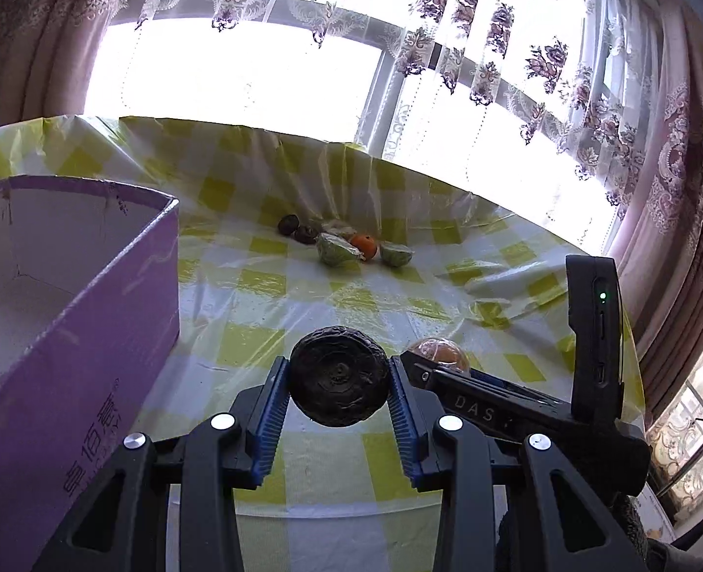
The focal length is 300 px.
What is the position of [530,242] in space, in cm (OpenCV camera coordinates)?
(34.5, -8.5, 50.2)

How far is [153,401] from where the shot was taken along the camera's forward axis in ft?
0.544

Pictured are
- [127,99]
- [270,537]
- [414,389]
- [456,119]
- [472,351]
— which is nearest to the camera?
[414,389]

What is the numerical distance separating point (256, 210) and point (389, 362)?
459mm

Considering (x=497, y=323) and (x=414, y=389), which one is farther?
(x=497, y=323)

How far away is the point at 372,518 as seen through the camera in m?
0.145

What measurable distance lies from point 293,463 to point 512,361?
0.314m

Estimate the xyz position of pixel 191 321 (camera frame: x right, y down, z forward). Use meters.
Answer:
(-0.148, 0.033, 0.250)

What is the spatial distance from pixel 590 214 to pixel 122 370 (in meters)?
1.194

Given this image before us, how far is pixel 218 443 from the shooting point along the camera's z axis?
0.064 metres

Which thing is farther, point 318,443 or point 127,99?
point 127,99

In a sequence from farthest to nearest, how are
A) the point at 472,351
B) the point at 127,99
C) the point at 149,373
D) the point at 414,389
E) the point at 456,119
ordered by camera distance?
the point at 456,119
the point at 127,99
the point at 472,351
the point at 149,373
the point at 414,389

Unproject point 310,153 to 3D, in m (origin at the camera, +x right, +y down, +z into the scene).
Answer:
(-0.071, -0.237, 0.499)

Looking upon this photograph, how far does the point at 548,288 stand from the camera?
417mm

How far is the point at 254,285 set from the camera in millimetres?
338

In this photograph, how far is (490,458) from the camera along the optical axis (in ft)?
0.211

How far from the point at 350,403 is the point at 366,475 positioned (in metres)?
0.109

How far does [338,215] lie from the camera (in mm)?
555

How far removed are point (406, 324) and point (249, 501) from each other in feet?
0.885

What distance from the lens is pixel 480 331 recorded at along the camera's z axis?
0.400 meters

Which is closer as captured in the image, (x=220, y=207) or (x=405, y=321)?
(x=405, y=321)

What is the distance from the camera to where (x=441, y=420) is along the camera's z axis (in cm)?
7.5

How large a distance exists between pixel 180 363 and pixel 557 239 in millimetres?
605
